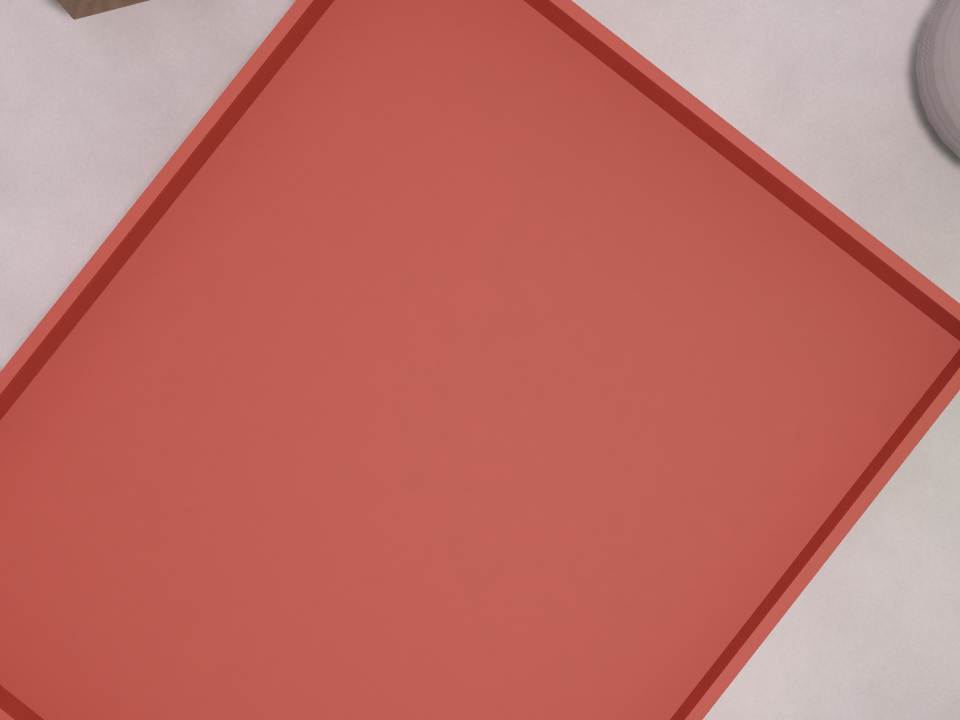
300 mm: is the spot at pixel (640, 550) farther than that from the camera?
yes
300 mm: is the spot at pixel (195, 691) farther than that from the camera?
yes
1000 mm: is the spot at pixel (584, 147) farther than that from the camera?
no
